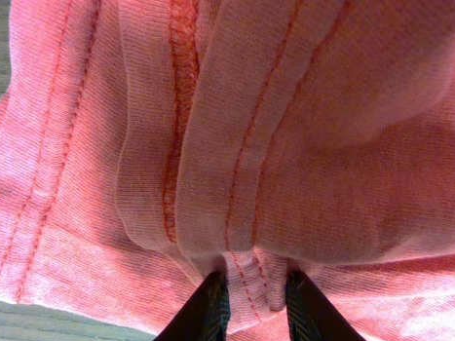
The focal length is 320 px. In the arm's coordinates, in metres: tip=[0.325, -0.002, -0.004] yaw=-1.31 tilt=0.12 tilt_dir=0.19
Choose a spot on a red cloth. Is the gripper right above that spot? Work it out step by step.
Red cloth: at (253, 139)
Where the gripper would land: (254, 287)
Offset right in the picture: about 0.000 m
Offset up in the picture: about 0.046 m
Picture right, in the arm's axes = (cos(yaw), sin(yaw)) = (cos(-1.31), sin(-1.31)) = (0.258, -0.966)
Picture up, in the arm's axes = (-sin(yaw), cos(yaw)) = (0.966, 0.258)
Move = offset right * picture right + offset up * picture up = 0.000 * (0.258, -0.966) + 0.046 * (0.966, 0.258) = (0.044, 0.012) m
Goal = tip + move = (0.325, -0.002) + (0.044, 0.012) = (0.369, 0.010) m
Distance to move = sqrt(0.044^2 + 0.012^2) = 0.046 m
Lined up (within 0.02 m)? 0.046 >= 0.02, so no
